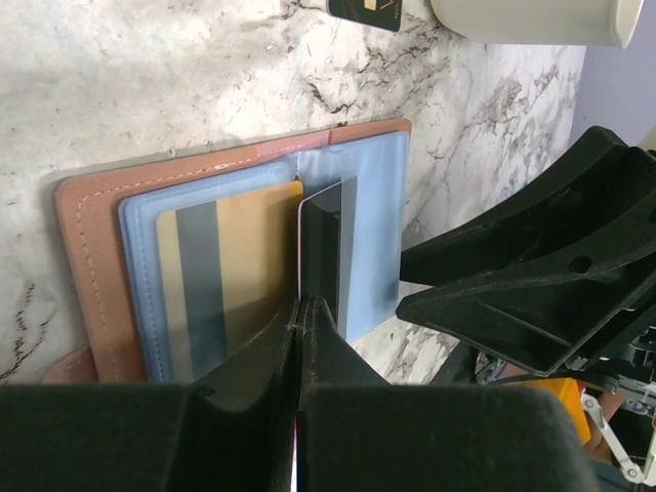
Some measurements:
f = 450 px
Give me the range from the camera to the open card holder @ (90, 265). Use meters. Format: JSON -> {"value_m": 0.104}
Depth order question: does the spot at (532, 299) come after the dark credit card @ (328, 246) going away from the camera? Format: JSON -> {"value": true}
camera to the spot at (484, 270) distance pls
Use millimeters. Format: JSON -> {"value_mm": 235}
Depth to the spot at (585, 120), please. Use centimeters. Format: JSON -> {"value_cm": 64.2}
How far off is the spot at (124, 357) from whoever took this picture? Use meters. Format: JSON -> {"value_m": 0.115}
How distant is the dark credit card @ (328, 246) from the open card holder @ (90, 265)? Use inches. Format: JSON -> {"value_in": 3.2}
